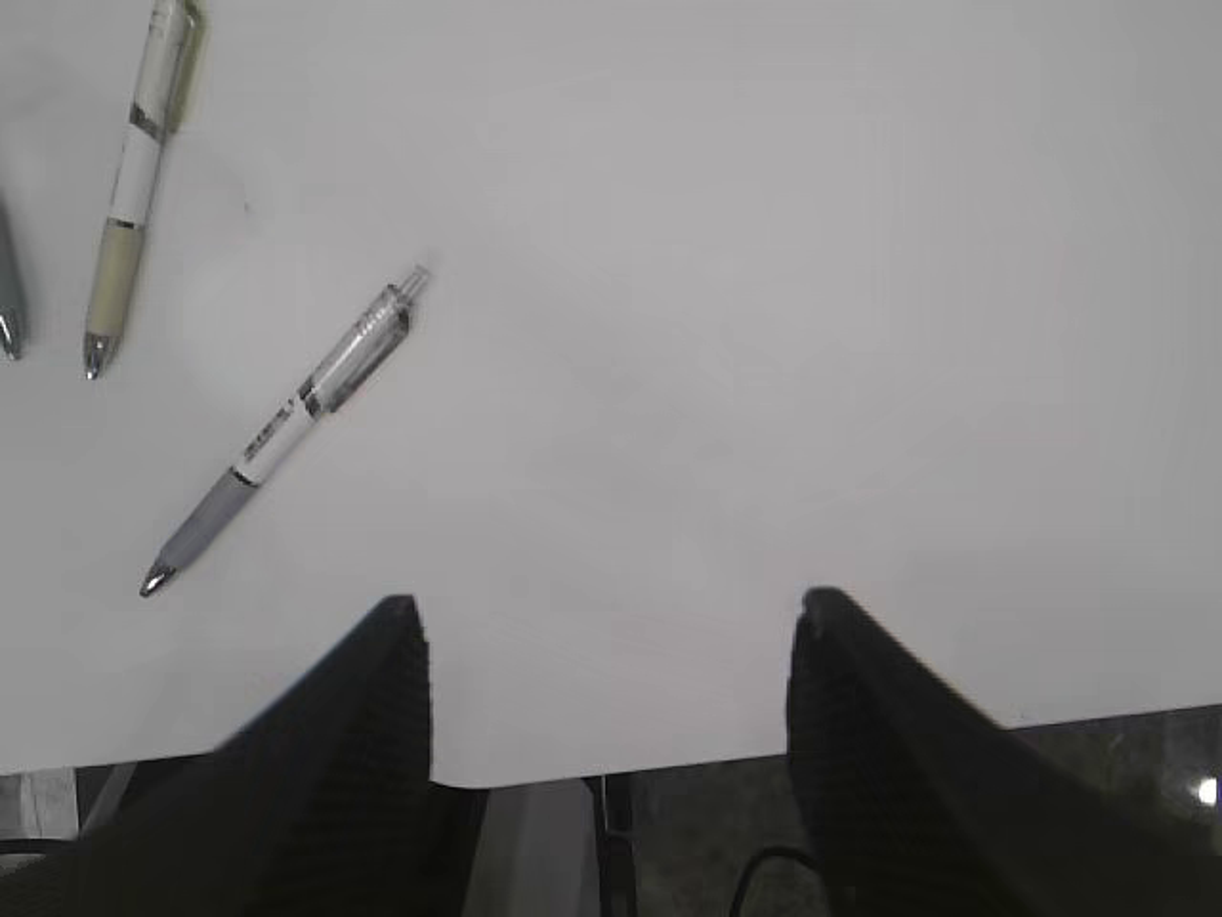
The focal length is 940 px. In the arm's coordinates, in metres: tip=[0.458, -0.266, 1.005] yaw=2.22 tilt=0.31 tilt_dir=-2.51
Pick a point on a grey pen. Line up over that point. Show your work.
Grey pen: pixel (287, 430)
Where the gripper would land: (590, 420)
Error right in the image: about -0.105 m
Error up in the image: about -0.002 m
Image right, in the arm's axes = (cos(yaw), sin(yaw)) = (cos(2.22), sin(2.22)) = (-0.605, 0.797)
Image up, in the arm's axes = (-sin(yaw), cos(yaw)) = (-0.797, -0.605)
Move = error right * image right + error up * image up = -0.105 * (-0.605, 0.797) + (-0.002) * (-0.797, -0.605) = (0.065, -0.082) m
New position = tip + move = (0.458, -0.266) + (0.065, -0.082) = (0.523, -0.348) m
Distance to move = sqrt(0.065^2 + (-0.082)^2) = 0.105 m
Lined up already (within 0.02 m)? 0.105 >= 0.02, so no
